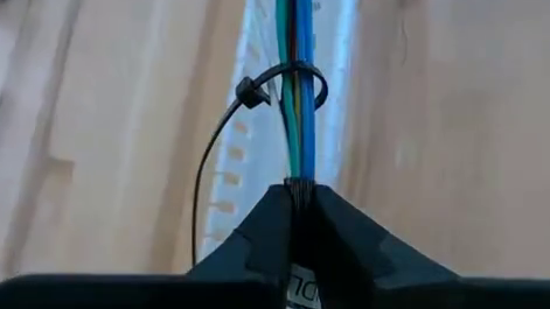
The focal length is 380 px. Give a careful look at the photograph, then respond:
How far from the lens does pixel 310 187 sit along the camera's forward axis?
0.326 ft

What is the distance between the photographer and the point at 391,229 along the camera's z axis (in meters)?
0.198

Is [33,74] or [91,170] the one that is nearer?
[91,170]

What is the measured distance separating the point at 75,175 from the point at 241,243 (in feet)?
0.750

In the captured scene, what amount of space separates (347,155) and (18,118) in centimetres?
24.9

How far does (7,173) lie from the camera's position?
275 millimetres

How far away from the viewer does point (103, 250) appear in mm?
242

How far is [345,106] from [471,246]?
95 millimetres

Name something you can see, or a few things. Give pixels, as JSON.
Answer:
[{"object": "ziptie", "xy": [279, 85]}, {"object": "cables", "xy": [297, 44]}]

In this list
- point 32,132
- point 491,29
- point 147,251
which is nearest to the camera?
point 491,29

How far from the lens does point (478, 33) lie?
20.1cm

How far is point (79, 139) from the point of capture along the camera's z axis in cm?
26.2

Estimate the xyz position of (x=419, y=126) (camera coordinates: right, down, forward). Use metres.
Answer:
(0.077, -0.015, 0.202)

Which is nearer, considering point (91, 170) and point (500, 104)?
point (500, 104)

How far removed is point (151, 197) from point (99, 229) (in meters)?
0.043

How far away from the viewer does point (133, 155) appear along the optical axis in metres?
0.248

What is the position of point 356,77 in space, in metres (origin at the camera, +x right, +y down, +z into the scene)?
(0.046, -0.044, 0.215)

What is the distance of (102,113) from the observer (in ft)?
0.856
